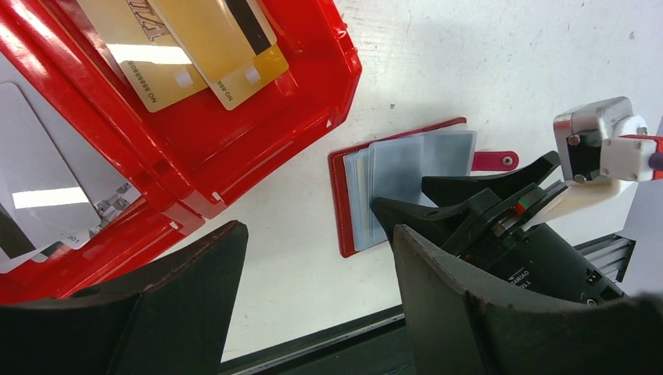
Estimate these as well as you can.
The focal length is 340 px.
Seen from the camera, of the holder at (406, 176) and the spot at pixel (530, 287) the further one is the holder at (406, 176).
